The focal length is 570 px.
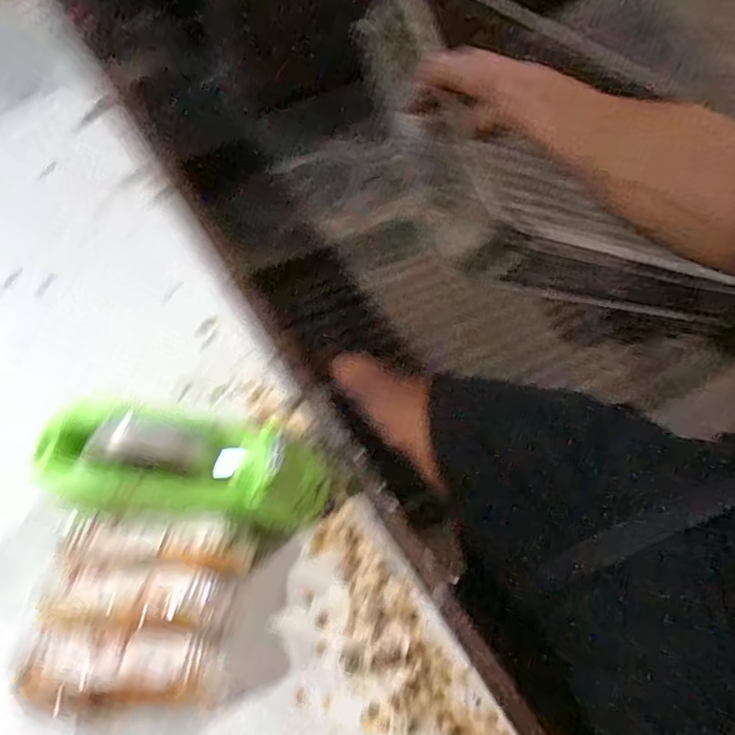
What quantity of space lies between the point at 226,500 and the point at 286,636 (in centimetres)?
12.3

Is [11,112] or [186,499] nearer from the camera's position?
[186,499]

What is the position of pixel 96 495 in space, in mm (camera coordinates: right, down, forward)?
(-199, 94, 420)

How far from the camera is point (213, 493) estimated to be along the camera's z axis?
1.391 ft

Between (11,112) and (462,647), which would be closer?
(462,647)

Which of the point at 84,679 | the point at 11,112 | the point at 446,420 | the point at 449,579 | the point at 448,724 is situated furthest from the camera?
the point at 11,112

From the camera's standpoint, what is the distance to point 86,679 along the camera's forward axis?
37.1 centimetres

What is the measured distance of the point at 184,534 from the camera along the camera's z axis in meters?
0.420

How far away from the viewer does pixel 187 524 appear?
423 mm

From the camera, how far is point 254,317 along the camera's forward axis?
565 mm

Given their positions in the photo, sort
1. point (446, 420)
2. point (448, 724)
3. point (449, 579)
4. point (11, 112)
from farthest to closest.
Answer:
point (11, 112) > point (446, 420) > point (449, 579) > point (448, 724)

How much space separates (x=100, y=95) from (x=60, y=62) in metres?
0.096

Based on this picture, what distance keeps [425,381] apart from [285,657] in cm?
28.2

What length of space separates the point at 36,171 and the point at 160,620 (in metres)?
0.585

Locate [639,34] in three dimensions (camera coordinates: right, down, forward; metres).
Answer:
(0.227, -0.279, 0.478)

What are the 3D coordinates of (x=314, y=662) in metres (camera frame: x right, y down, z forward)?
(-0.041, 0.229, 0.443)

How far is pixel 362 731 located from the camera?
16.57 inches

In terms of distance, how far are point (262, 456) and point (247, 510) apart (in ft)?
0.137

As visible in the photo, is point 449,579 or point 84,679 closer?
point 84,679

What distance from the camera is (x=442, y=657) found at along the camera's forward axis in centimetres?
44.0

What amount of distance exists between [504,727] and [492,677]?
32 millimetres

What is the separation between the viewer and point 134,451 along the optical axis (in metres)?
0.398

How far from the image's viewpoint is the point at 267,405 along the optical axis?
533 mm
